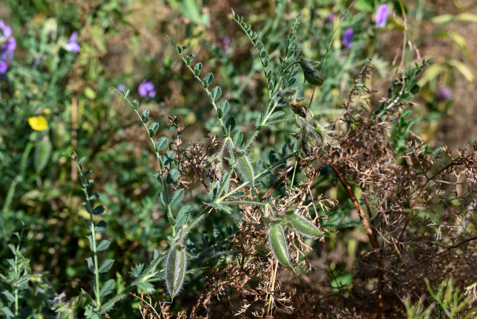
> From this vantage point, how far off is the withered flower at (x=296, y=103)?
25.0 cm
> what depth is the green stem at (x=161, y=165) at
25.6 cm
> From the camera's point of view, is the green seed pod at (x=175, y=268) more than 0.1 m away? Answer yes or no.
yes
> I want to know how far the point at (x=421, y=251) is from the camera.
29.7 cm
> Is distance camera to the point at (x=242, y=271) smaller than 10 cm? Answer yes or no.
no
